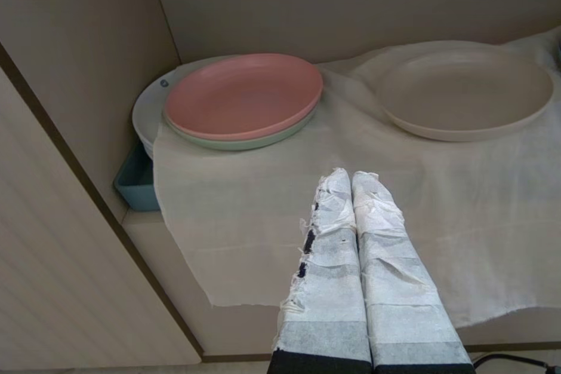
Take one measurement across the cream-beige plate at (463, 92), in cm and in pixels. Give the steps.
True size ≈ 20.7 cm
Endpoints: (374, 98), (553, 87)
Size in pixels = √((553 - 374)² + (98 - 87)²) = 179 px
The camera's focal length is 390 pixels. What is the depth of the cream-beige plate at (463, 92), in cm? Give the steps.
Depth = focal length × true size / size in pixels = 390 × 20.7 / 179 = 45.1 cm
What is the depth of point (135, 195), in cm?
45.8
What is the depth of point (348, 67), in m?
0.557
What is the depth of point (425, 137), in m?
0.445
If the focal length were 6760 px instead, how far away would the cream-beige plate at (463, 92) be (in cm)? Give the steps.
Depth = focal length × true size / size in pixels = 6760 × 20.7 / 179 = 781.7 cm
